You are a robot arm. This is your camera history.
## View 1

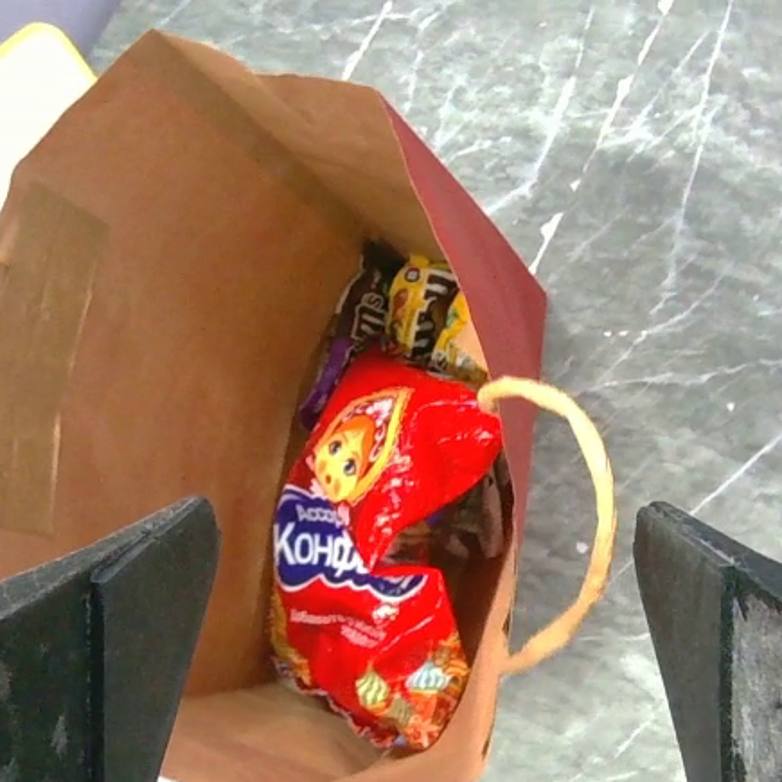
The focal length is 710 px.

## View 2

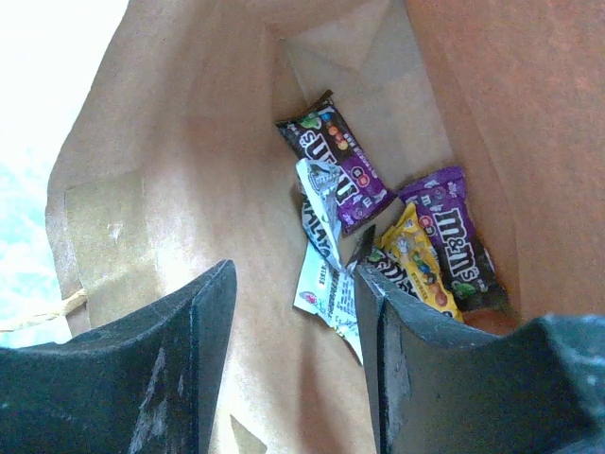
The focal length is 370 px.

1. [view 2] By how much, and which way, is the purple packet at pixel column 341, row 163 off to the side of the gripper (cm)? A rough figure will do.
right 3
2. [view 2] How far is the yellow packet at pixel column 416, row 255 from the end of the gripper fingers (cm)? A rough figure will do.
21
